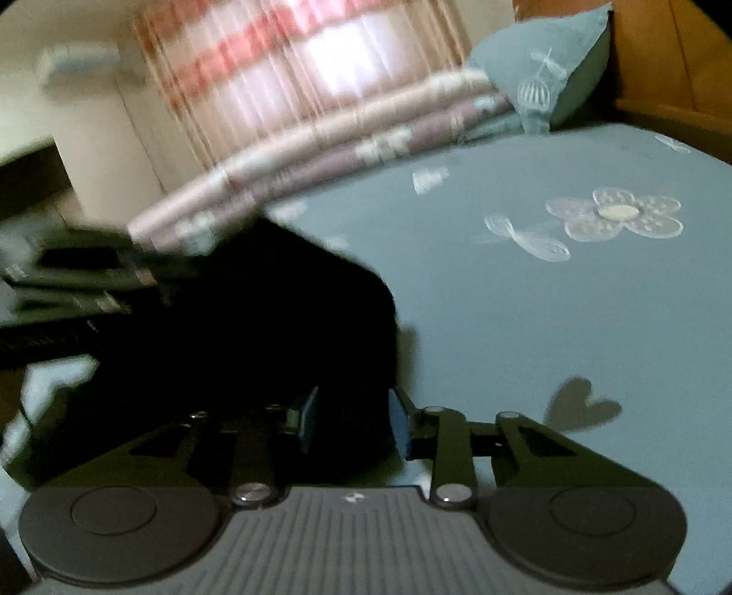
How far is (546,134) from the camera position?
0.589m

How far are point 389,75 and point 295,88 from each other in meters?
0.651

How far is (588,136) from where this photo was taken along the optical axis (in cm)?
49.6

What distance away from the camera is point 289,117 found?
82.46 inches

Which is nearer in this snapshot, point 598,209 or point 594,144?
point 598,209

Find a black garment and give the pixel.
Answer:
(284,321)

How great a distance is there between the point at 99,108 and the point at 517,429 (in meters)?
2.942

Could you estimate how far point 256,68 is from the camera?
74.05 inches

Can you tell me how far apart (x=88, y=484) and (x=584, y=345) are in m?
0.222

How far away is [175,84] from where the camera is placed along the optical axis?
77.20 inches

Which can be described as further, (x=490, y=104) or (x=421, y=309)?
(x=490, y=104)

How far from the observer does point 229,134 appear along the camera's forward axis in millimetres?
2203

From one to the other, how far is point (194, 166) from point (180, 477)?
9.691 feet

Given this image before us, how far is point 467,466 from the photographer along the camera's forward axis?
0.065m

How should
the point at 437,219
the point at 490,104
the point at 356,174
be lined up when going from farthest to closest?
1. the point at 356,174
2. the point at 490,104
3. the point at 437,219

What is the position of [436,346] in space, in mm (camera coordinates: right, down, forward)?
(53, 21, 222)

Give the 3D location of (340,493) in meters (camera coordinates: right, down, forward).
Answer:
(-0.003, 0.033, 0.056)

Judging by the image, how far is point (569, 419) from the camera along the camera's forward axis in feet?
0.451
